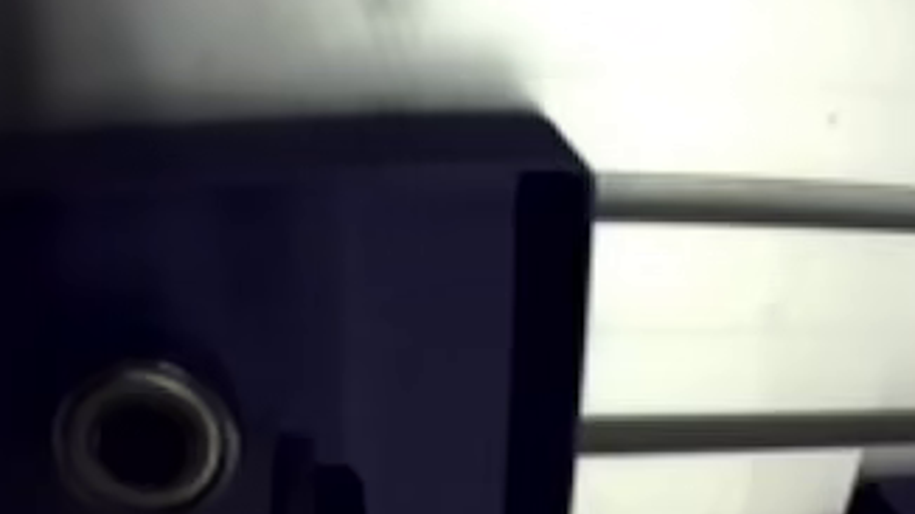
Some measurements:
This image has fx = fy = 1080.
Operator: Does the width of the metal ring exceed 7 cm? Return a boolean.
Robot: False
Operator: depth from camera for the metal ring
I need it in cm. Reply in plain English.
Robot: The metal ring lies at roughly 18.8 cm from the camera.
